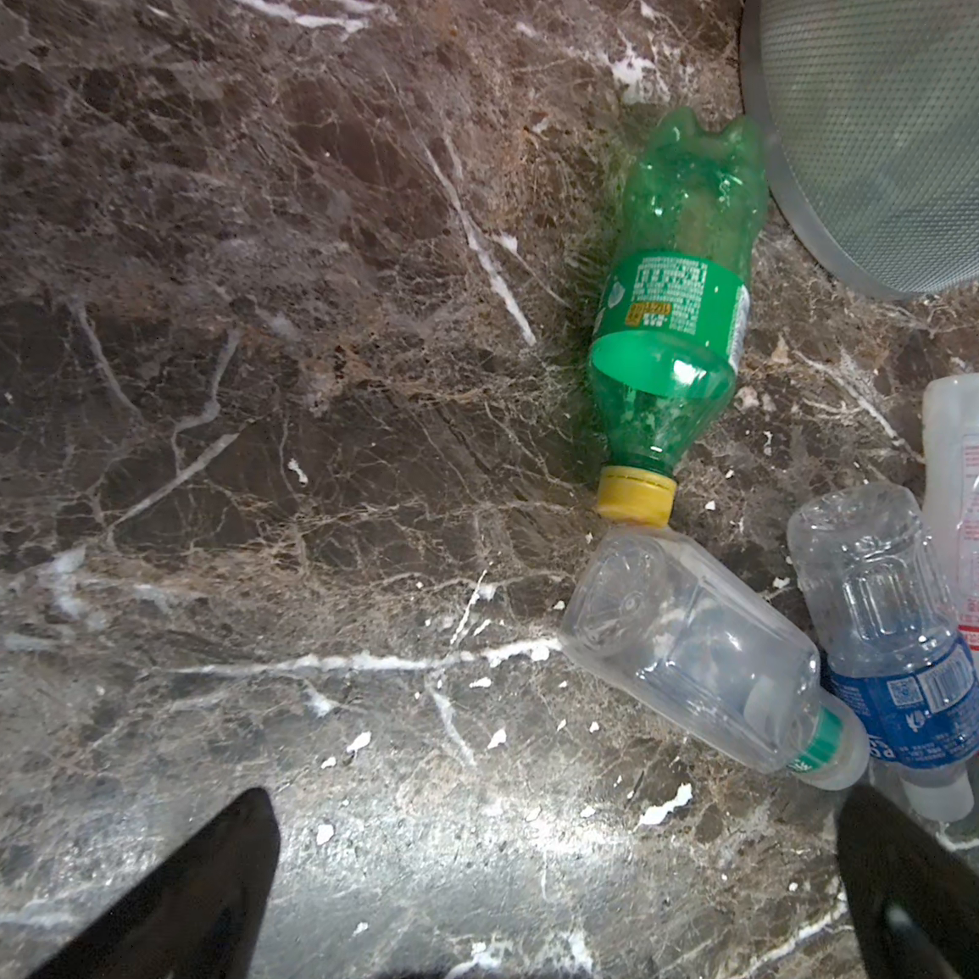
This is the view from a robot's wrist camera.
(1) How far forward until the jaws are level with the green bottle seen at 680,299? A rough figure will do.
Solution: 0.16 m
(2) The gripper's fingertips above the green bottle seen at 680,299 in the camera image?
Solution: no
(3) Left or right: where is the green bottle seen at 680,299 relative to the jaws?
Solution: right
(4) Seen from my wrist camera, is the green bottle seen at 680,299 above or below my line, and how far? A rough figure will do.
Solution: 0.05 m up
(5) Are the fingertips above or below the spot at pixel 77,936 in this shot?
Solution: above
